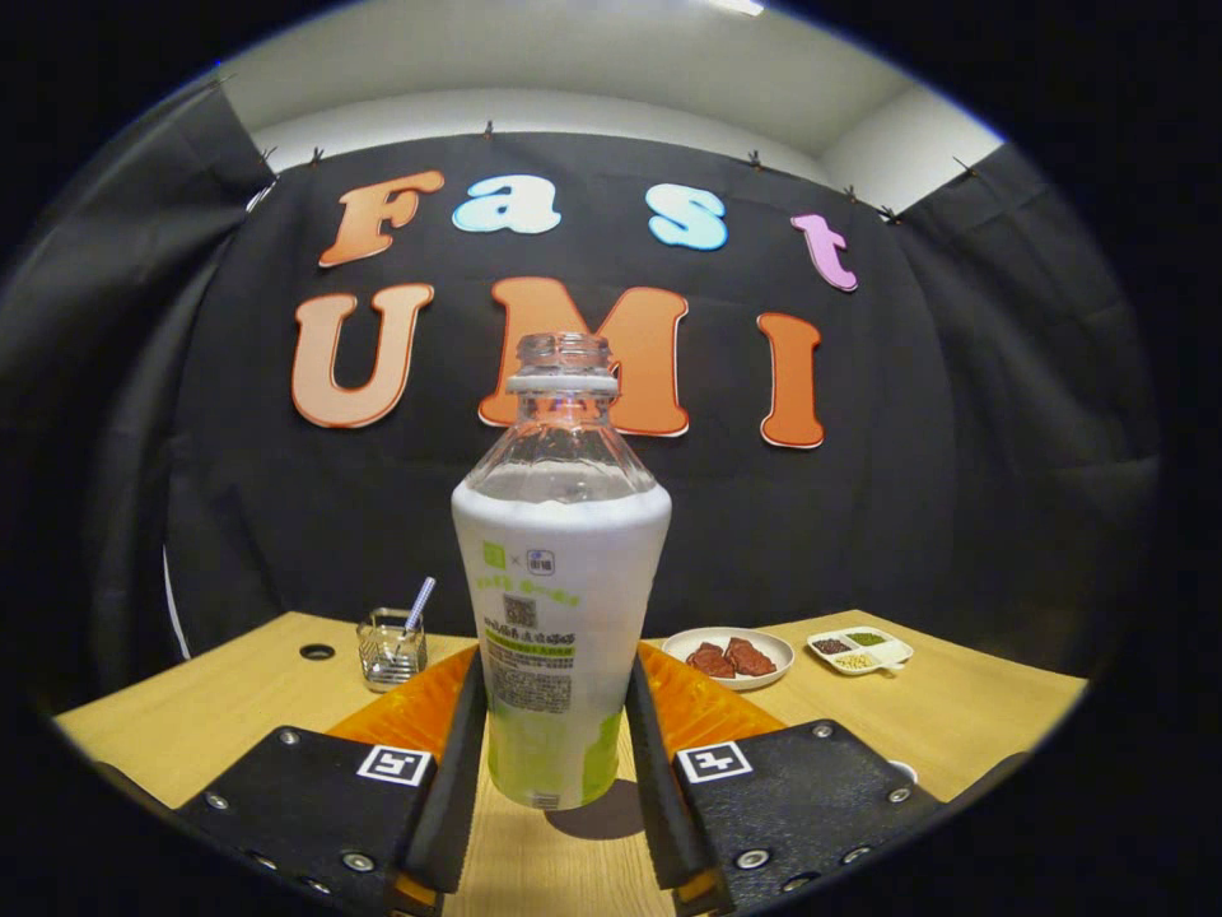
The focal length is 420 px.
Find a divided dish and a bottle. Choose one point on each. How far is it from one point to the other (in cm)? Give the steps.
Divided dish: pixel (861, 650), depth ≈ 46.2 cm
Bottle: pixel (559, 611), depth ≈ 9.6 cm
Gap across the image ≈ 54.6 cm
Depth gap = 46.2 − 9.6 = 36.6 cm
Distance = √(gap across the image² + depth gap²) = √(54.6² + 36.6²) = 65.7 cm
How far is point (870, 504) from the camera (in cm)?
72.1
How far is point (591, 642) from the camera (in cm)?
10.1
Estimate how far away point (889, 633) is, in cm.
50.3
